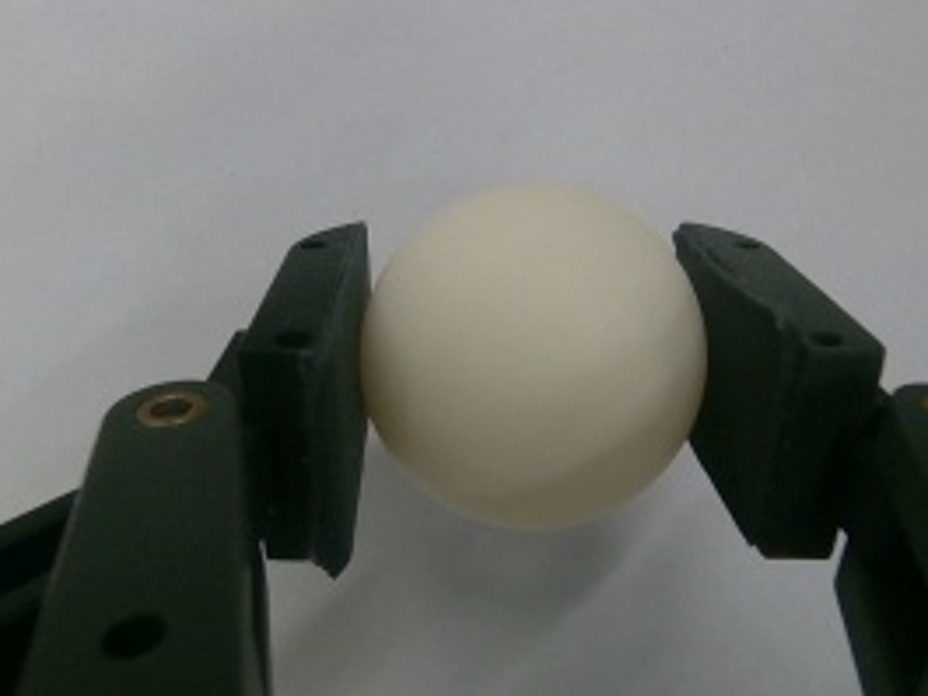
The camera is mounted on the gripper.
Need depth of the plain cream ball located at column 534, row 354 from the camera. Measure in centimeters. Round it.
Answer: ~9 centimeters.
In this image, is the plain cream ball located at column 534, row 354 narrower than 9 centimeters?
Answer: Yes.
